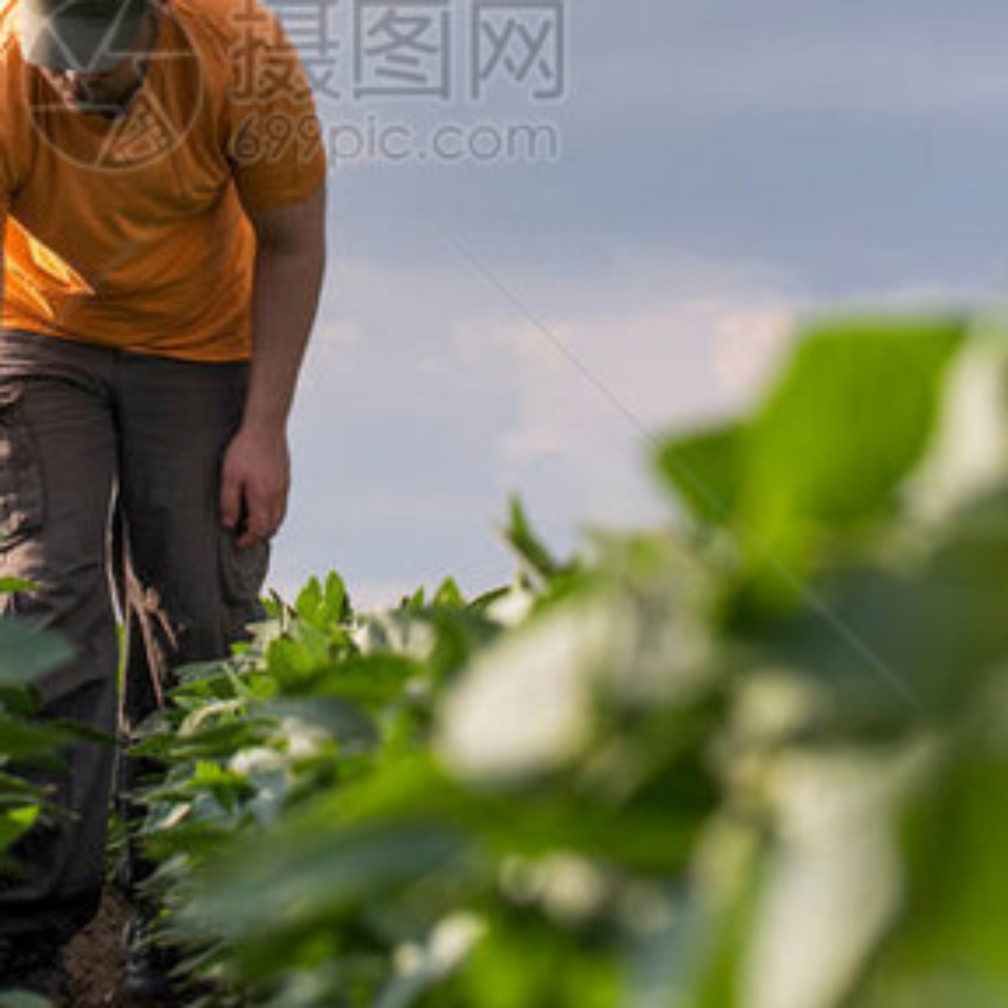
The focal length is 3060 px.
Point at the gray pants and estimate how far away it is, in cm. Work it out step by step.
Pixel: (96, 575)
Opposite edges: (54, 946), (124, 351)
Apparent size = √((124 - 54)² + (946 - 351)²) = 599 px
True size ≈ 82.1 cm
Distance = focal length · true size / apparent size = 3060 · 82.1 / 599 = 419.4 cm
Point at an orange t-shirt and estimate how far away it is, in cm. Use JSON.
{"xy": [124, 173], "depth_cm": 412.0}
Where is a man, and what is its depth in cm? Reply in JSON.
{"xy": [110, 344], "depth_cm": 423.0}
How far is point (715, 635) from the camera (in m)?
1.734
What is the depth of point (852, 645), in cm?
170.4
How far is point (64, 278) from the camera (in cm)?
418.9
